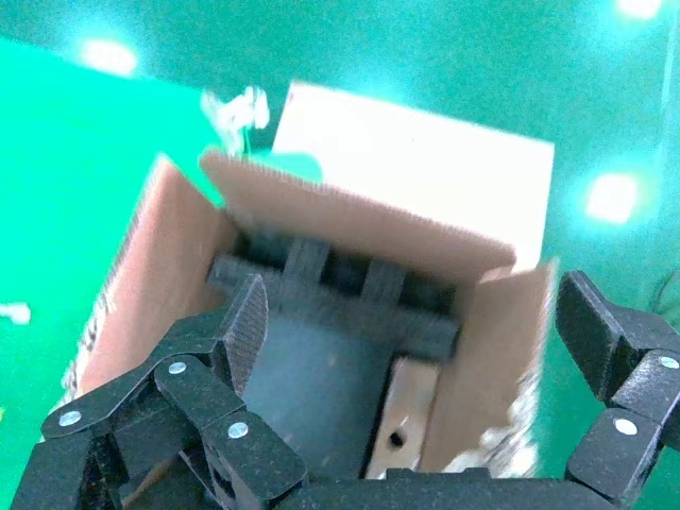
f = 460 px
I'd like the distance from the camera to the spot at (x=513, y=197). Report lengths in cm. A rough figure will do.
46 cm

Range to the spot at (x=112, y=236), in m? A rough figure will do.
0.48 m

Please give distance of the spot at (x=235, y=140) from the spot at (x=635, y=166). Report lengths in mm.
424 mm

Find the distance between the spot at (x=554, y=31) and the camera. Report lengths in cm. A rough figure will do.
49 cm

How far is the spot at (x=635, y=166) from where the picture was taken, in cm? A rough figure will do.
47 cm

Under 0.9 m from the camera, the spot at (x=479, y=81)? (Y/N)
Y

